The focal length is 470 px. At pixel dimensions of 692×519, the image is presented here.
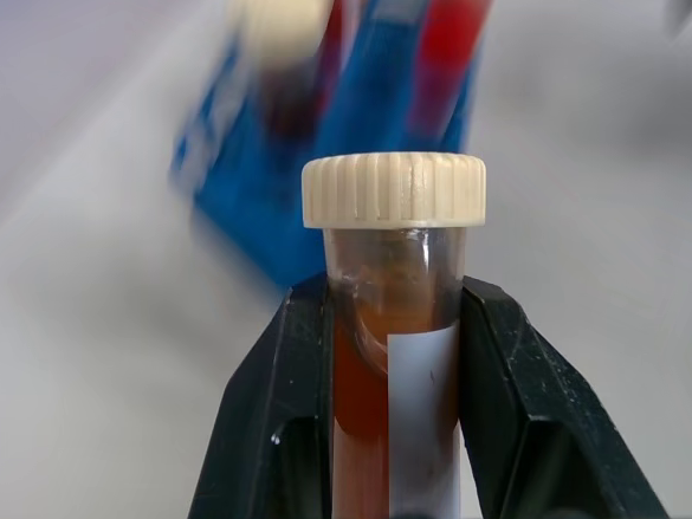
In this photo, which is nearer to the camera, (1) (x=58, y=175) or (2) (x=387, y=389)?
(2) (x=387, y=389)

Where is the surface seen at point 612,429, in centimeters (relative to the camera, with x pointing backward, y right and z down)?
(-6.0, 3.5, 2.2)

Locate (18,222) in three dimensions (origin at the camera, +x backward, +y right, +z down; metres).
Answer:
(-0.247, -0.174, -0.020)

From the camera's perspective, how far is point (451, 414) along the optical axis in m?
0.083

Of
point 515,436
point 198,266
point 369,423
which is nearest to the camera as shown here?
point 515,436

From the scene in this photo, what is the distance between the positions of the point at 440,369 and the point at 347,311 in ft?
0.062

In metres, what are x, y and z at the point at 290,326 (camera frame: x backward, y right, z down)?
(-0.075, -0.009, 0.011)

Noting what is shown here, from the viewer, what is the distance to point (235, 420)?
0.061 meters

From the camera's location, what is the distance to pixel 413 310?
0.077m

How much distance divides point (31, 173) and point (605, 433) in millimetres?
303

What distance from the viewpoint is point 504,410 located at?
0.212 feet

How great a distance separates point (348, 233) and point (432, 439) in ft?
0.128

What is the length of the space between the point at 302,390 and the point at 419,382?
0.082 ft

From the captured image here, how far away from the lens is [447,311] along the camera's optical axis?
0.080 m

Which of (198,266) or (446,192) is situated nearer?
(446,192)

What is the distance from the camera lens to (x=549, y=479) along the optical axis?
6.1 cm

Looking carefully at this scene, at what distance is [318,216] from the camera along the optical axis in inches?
3.16

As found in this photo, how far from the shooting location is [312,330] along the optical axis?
0.243 ft

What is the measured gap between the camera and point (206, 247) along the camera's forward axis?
239 mm

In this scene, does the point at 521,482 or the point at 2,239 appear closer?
the point at 521,482

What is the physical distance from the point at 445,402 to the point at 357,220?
0.117ft

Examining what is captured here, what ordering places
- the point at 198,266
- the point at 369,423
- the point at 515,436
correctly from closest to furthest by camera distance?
the point at 515,436 < the point at 369,423 < the point at 198,266
